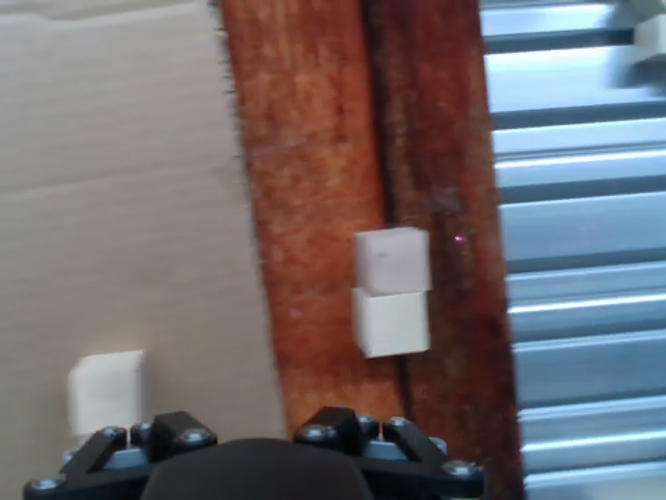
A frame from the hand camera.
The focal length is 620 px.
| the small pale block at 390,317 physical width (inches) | 1.3 |
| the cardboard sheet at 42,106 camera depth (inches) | 10.7 |
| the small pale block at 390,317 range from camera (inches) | 11.1 |
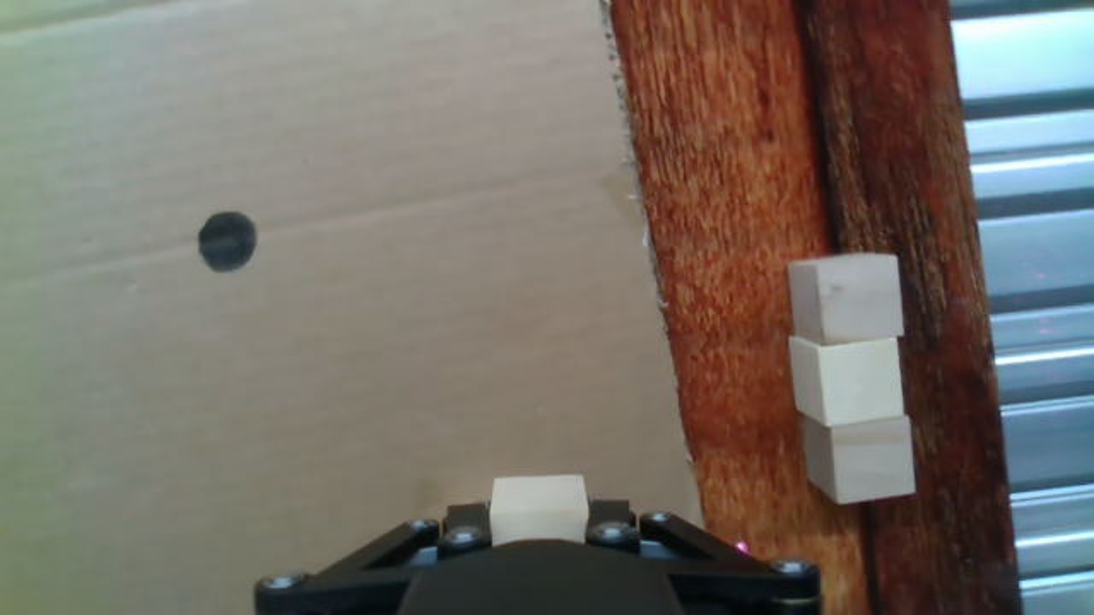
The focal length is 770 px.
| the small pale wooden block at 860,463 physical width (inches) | 1.5 |
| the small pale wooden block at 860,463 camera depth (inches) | 11.4 |
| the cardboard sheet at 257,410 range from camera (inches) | 11.7 |
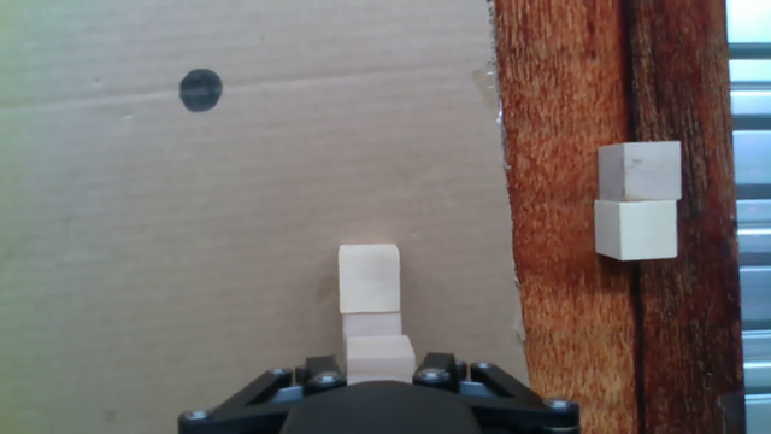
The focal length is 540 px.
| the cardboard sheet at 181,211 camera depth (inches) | 11.3 |
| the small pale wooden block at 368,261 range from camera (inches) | 10.3 |
